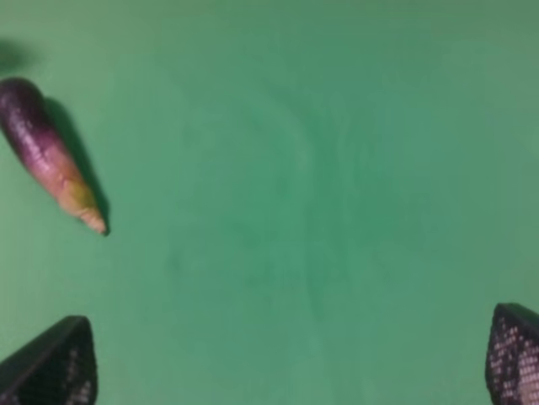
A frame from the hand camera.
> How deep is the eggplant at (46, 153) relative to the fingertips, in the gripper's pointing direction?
Approx. 11.5 in.
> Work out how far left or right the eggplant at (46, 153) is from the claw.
It comes to 6.6 in left.
